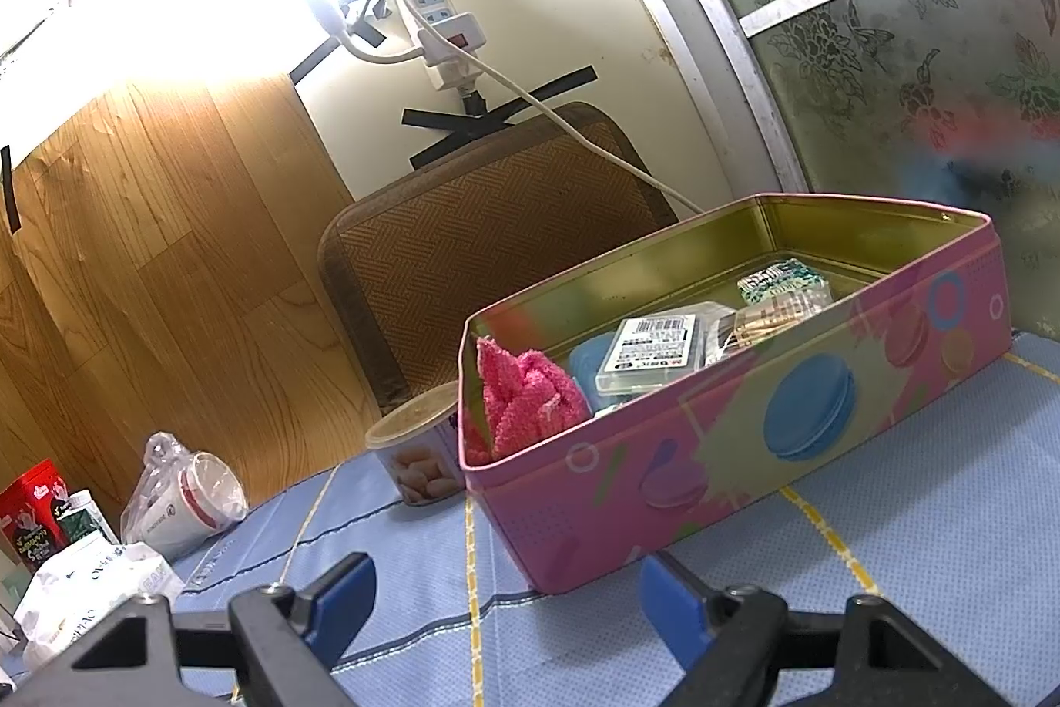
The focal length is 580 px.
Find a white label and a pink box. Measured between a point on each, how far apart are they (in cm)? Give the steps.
White label: at (651, 342), depth ≈ 31.7 cm
Pink box: at (608, 492), depth ≈ 22.8 cm
Difference across the image ≈ 8.4 cm
Depth difference = 31.7 − 22.8 = 8.9 cm
Distance = √(difference across the image² + depth difference²) = √(8.4² + 8.9²) = 12.2 cm
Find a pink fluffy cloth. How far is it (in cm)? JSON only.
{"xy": [531, 398], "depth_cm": 31.8}
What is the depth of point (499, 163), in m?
0.555
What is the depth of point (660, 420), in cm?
21.7
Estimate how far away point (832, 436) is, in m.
0.225
